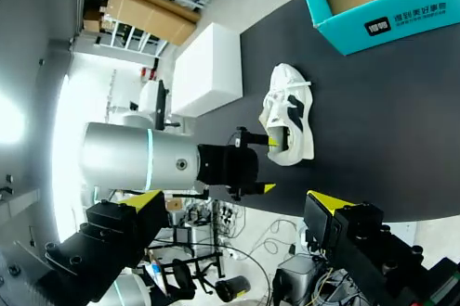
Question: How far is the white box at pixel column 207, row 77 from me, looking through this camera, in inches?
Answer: About 26.6in from the camera.

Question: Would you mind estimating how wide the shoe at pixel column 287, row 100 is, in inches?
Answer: Somewhere near 5.0in.

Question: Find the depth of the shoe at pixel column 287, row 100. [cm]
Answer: Roughly 48.4cm from the viewpoint.

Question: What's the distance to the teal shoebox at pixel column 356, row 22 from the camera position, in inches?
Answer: Close to 11.8in.

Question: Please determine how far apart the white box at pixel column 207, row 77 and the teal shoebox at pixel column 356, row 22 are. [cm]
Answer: About 50.9cm apart.

